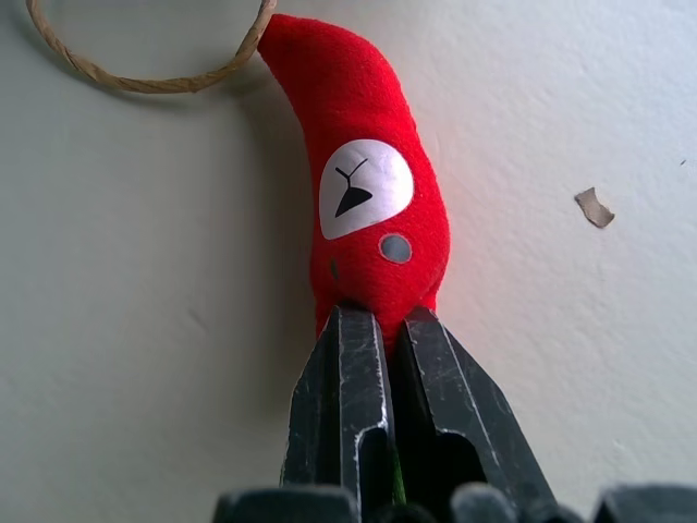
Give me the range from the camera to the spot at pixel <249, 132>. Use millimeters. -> Around 128 millimeters
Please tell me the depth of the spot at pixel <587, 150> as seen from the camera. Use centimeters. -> Around 12.5 centimeters
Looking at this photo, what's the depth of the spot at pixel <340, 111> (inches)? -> Around 4.0 inches
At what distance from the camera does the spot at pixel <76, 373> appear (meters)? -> Around 0.115 meters
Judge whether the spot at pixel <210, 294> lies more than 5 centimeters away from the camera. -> Yes
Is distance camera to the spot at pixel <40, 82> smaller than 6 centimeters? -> No
